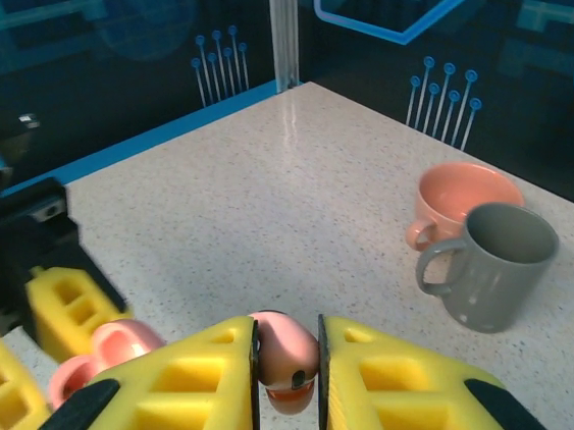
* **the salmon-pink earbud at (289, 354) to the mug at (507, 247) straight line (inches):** 14.9
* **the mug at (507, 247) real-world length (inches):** 5.2
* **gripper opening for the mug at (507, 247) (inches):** 3.2
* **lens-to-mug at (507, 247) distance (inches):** 15.3
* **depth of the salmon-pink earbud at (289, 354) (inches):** 3.2
